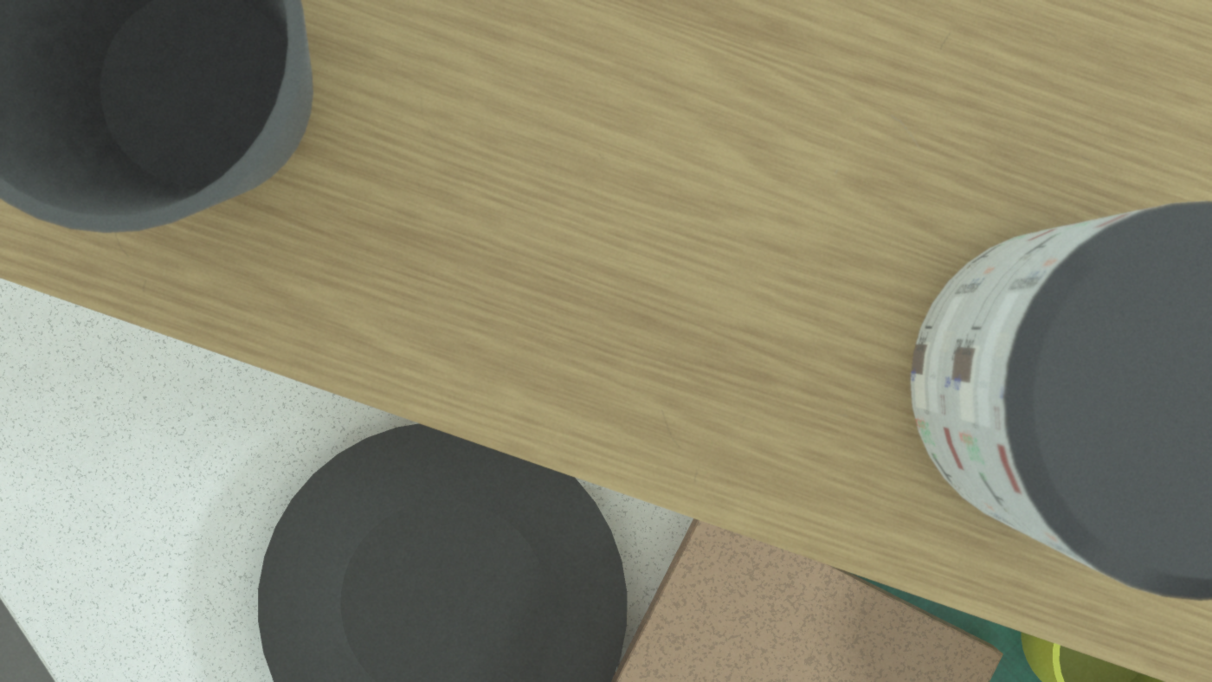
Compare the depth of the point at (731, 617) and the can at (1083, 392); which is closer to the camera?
the can at (1083, 392)
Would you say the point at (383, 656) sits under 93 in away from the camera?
yes
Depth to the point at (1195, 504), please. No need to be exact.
14 in
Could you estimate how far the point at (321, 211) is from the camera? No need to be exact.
19 in
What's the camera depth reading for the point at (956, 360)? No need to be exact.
17 in
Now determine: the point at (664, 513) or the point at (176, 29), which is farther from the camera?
the point at (664, 513)
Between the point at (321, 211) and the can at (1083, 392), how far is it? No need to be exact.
7 in
